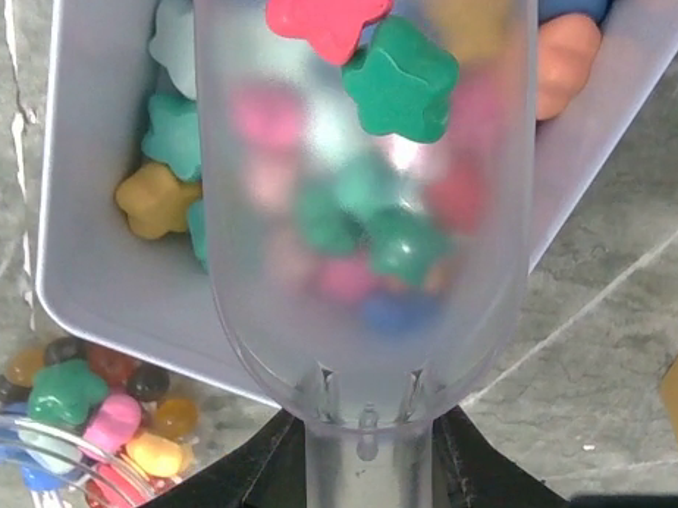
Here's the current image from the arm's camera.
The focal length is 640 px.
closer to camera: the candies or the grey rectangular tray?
The closer one is the candies.
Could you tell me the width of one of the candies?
Approximately 18 mm.
